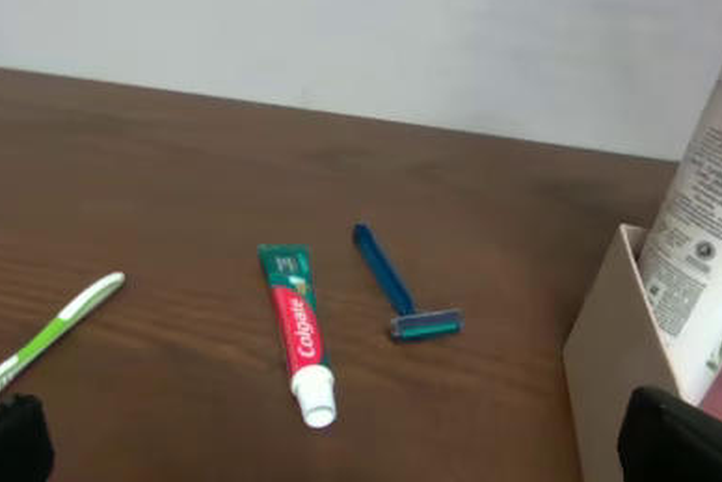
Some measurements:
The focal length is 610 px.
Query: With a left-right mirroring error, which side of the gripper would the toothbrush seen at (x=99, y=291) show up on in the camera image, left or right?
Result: right
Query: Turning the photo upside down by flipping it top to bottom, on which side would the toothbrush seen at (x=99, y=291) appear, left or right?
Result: left
